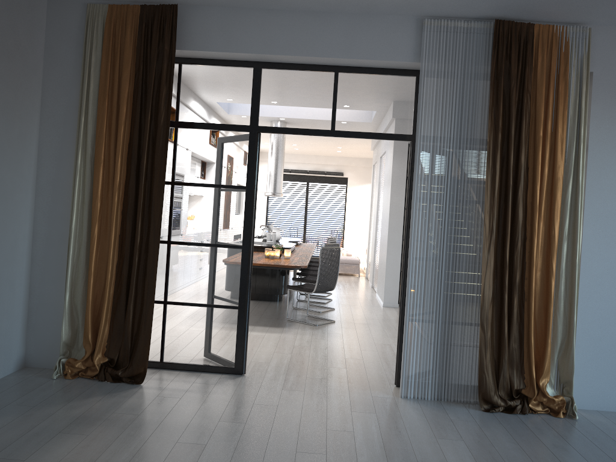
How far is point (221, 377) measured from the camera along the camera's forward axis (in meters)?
4.49

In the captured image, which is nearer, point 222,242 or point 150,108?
point 150,108

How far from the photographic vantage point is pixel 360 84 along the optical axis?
15.0 feet

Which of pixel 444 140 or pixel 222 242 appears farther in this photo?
pixel 222 242

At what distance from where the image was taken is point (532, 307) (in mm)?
4115

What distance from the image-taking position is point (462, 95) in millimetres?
4280

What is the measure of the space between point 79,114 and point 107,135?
0.30 metres

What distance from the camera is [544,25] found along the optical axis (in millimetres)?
4227

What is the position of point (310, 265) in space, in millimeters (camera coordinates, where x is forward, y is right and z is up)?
(10254, 52, -934)

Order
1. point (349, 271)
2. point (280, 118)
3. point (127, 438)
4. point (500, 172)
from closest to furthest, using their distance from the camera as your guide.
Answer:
1. point (127, 438)
2. point (500, 172)
3. point (280, 118)
4. point (349, 271)

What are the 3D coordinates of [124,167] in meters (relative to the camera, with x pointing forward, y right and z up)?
(4.35, -1.50, 0.40)

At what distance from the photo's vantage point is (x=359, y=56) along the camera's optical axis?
4.34 meters

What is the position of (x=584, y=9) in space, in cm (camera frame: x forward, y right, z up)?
(399, 207, 155)

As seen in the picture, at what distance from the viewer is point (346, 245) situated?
673 inches

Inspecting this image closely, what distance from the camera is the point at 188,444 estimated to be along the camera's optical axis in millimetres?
3187

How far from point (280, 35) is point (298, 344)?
322cm

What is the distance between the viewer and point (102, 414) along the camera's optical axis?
3556mm

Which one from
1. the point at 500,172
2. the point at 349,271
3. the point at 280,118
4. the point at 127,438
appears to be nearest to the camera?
the point at 127,438

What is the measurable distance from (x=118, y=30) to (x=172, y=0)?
50cm

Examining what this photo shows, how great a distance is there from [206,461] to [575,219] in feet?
10.5

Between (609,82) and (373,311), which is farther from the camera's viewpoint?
(373,311)

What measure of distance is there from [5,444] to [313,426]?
6.05 ft

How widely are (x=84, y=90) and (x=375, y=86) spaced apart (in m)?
2.41
